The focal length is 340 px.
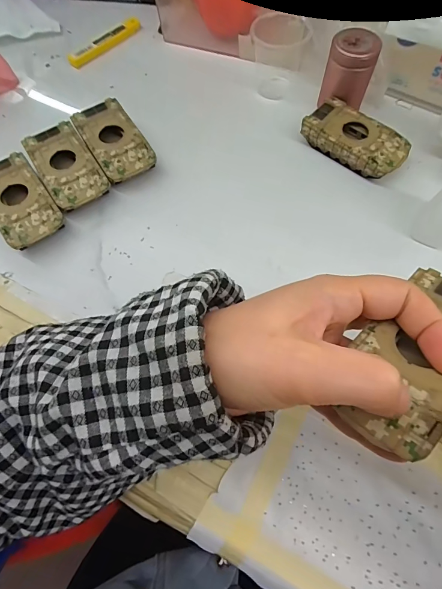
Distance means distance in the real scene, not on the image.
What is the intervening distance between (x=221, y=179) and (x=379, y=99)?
199mm

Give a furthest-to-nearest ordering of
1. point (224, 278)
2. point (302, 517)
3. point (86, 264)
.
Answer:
1. point (86, 264)
2. point (302, 517)
3. point (224, 278)

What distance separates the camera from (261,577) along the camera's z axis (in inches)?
8.20

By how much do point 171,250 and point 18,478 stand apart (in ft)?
0.638

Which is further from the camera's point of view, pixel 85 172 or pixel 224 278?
pixel 85 172

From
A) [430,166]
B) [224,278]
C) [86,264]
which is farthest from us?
[430,166]

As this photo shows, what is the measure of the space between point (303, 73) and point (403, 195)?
19.1 cm

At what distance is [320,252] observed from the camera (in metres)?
0.309

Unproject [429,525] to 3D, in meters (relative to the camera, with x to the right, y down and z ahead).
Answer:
(0.132, 0.147, 0.213)

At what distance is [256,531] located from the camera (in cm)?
21.4

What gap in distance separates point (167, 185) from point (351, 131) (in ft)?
0.620

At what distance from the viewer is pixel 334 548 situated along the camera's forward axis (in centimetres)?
21.0

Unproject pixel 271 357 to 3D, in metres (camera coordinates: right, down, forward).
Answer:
(0.019, 0.023, 0.125)

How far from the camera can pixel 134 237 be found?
305 mm

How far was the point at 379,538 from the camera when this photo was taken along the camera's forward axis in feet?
0.695

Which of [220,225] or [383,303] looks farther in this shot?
[220,225]

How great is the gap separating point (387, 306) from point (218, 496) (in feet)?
0.531

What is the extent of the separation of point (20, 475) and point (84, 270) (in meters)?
0.167

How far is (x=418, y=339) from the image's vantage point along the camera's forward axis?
15.6 centimetres

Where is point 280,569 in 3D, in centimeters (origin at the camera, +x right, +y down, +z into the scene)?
(3.7, 17.0, 20.8)

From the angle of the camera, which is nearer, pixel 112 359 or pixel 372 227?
pixel 112 359

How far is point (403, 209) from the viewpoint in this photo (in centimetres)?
30.4

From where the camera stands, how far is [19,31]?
416 mm
